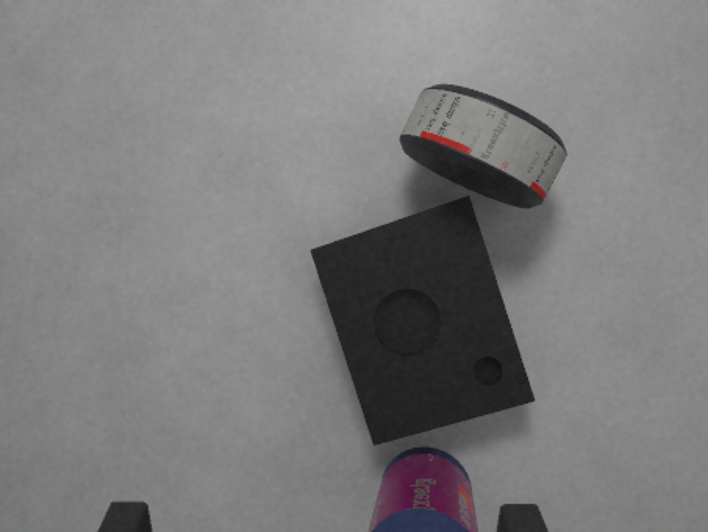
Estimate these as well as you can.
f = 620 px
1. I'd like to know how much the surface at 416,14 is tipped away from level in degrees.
0°.
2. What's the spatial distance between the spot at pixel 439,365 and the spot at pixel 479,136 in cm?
13 centimetres.
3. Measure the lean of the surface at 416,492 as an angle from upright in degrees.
0°.
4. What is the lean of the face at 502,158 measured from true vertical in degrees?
73°.
